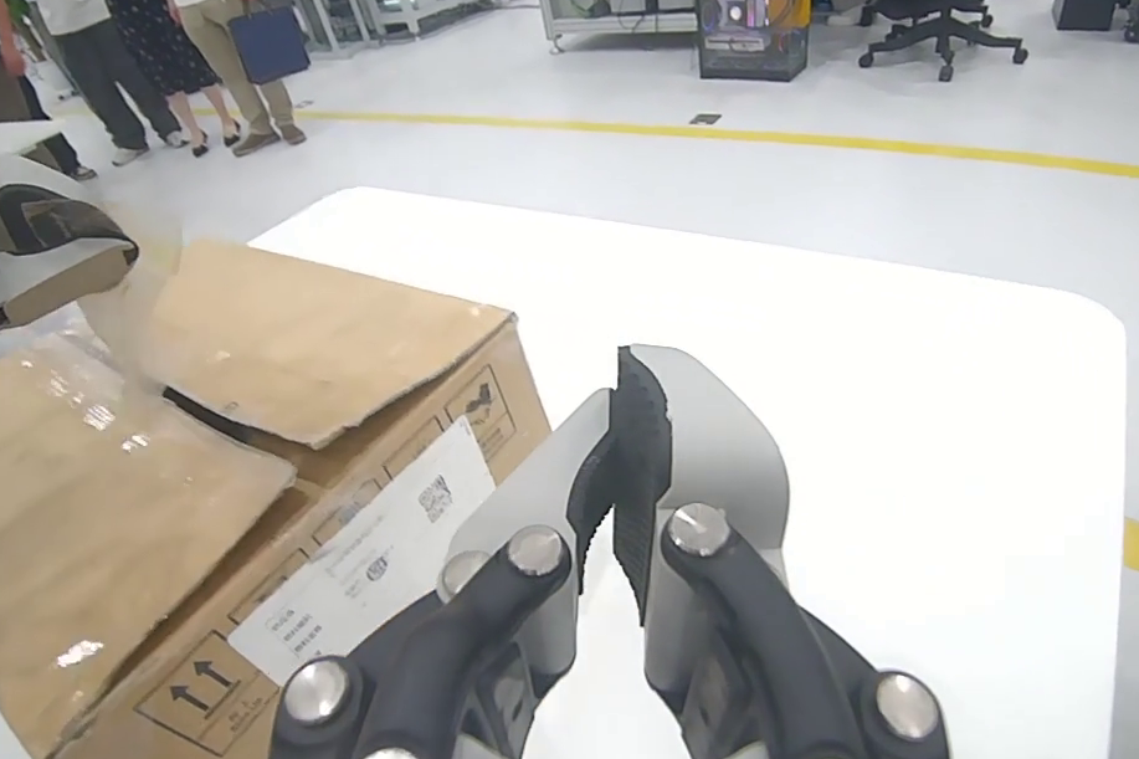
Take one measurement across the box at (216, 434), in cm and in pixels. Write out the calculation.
True size ~ 25.7 cm
Opposite edges: (11, 724), (333, 269)
Size in pixels = sqrt((333 - 11)**2 + (724 - 269)**2) = 557 px
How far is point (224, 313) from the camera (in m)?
0.347
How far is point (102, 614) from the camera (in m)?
0.205
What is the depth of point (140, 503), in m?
0.241
